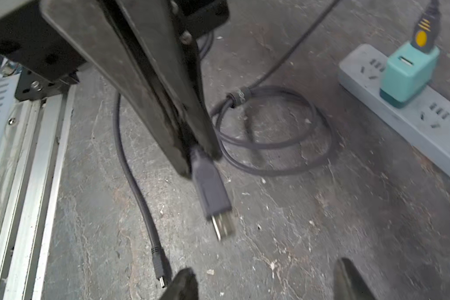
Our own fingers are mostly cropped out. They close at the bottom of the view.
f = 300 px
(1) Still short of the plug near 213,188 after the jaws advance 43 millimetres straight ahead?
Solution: no
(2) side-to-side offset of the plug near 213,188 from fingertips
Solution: left: 17 millimetres
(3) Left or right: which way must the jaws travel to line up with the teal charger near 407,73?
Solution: right
